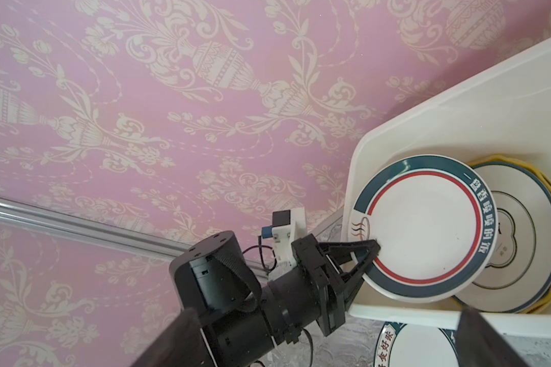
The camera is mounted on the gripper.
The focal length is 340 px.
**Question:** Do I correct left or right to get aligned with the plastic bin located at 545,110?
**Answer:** right

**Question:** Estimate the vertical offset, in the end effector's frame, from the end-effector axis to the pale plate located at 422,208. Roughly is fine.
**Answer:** down by 18 centimeters

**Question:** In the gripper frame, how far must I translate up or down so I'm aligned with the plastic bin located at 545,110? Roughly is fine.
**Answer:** down by 6 centimeters

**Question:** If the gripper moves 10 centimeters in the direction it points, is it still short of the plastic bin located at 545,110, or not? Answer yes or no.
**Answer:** yes

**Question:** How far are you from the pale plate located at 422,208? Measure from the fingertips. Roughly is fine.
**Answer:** 36 centimeters

